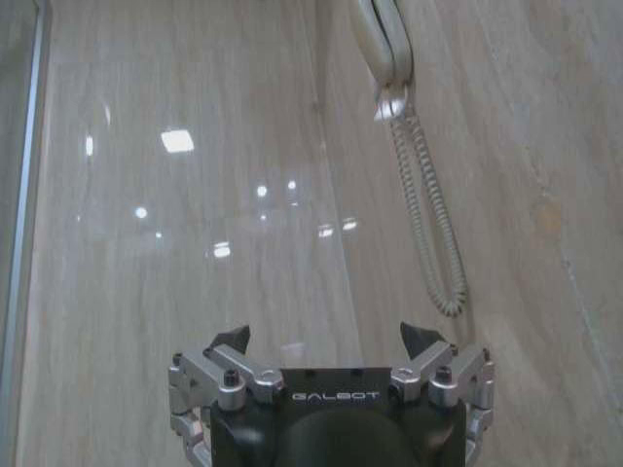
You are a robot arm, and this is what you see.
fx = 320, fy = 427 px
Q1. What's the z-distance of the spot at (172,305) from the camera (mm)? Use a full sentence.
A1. The spot at (172,305) has a depth from the camera of 1026 millimetres.

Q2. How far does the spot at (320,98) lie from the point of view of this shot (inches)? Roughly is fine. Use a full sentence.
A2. In this image, the depth of the spot at (320,98) is roughly 48 inches.

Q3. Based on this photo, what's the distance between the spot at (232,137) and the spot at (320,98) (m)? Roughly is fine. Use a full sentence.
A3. The segment joining the spot at (232,137) and the spot at (320,98) has a length of 0.36 metres.

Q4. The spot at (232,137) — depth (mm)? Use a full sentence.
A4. The depth of the spot at (232,137) is 1198 millimetres.

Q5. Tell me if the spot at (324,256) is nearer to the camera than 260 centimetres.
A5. Yes.

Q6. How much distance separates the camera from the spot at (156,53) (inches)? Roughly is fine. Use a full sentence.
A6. Seen from the camera, the spot at (156,53) lies at a depth of 49 inches.

